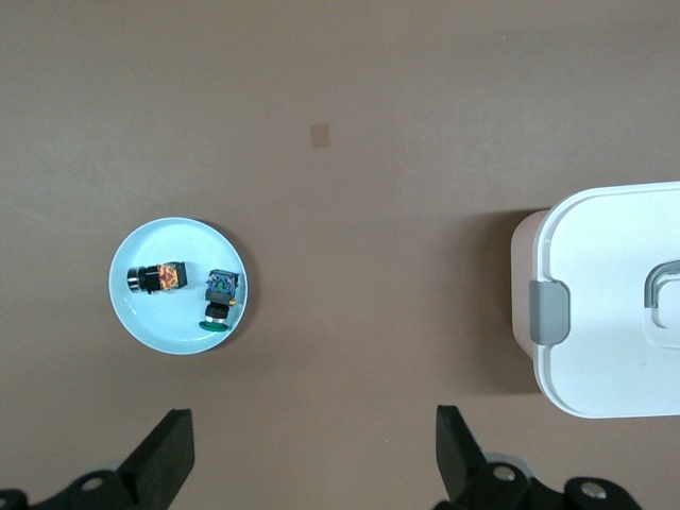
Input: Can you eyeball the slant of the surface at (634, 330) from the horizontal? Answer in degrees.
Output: 2 degrees
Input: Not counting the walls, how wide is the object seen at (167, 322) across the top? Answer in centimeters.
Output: 18 centimeters
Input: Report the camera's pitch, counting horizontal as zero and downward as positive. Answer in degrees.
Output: 84 degrees
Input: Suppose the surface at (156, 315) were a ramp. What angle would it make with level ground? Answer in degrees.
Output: 0 degrees
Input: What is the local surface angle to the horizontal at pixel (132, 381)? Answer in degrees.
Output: 0 degrees
